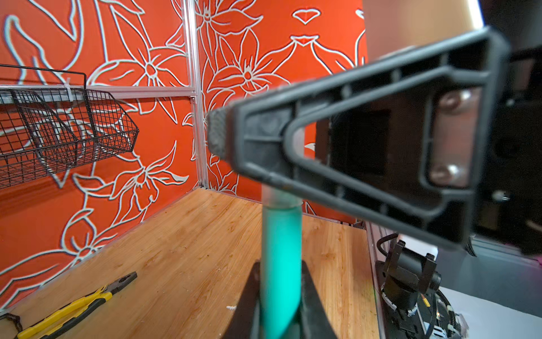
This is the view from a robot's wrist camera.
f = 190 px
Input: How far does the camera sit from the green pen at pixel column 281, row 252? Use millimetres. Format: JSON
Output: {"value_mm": 63}
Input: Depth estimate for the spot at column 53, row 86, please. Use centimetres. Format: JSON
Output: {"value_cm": 39.8}
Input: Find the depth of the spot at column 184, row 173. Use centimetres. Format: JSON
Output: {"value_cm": 82.2}
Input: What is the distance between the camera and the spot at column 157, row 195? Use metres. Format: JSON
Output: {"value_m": 0.711}
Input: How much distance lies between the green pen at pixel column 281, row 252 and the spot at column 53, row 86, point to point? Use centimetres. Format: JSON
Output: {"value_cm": 60.3}
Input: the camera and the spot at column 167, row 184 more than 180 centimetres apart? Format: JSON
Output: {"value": false}
